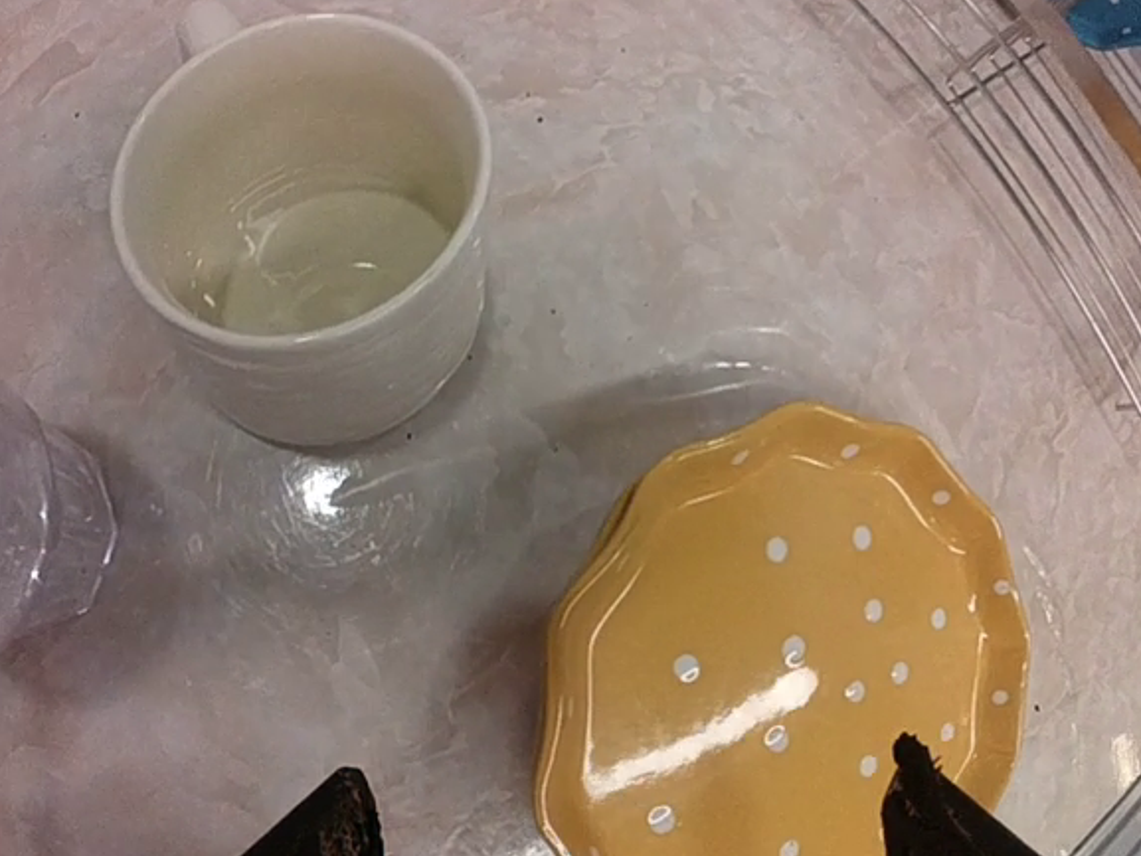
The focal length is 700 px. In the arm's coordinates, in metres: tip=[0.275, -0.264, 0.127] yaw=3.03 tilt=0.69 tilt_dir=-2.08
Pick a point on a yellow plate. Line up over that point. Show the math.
Yellow plate: at (797, 596)
Spot straight below the gripper: (509, 686)
Offset right in the image ≈ 0.087 m
Offset up in the image ≈ 0.027 m
Image right, in the arm's axes = (cos(yaw), sin(yaw)) = (cos(3.03), sin(3.03)) = (-0.994, 0.111)
Image up, in the arm's axes = (-sin(yaw), cos(yaw)) = (-0.111, -0.994)
Move = offset right × image right + offset up × image up = 0.087 × (-0.994, 0.111) + 0.027 × (-0.111, -0.994) = (-0.089, -0.017) m
New position = tip + move = (0.275, -0.264) + (-0.089, -0.017) = (0.186, -0.281) m
Length of the move = √((-0.089)² + (-0.017)²) = 0.091 m
Lined up to begin with (within 0.02 m)? 0.091 ≥ 0.02, so no
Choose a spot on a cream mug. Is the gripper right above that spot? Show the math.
Cream mug: at (305, 171)
Spot straight below the gripper: (509, 686)
Offset right in the image ≈ -0.071 m
Offset up in the image ≈ 0.158 m
Image right, in the arm's axes = (cos(yaw), sin(yaw)) = (cos(3.03), sin(3.03)) = (-0.994, 0.111)
Image up, in the arm's axes = (-sin(yaw), cos(yaw)) = (-0.111, -0.994)
Move = offset right × image right + offset up × image up = -0.071 × (-0.994, 0.111) + 0.158 × (-0.111, -0.994) = (0.053, -0.165) m
New position = tip + move = (0.275, -0.264) + (0.053, -0.165) = (0.328, -0.429) m
Length of the move = √(0.053² + (-0.165)²) = 0.173 m
Lined up (within 0.02 m)? 0.173 ≥ 0.02, so no
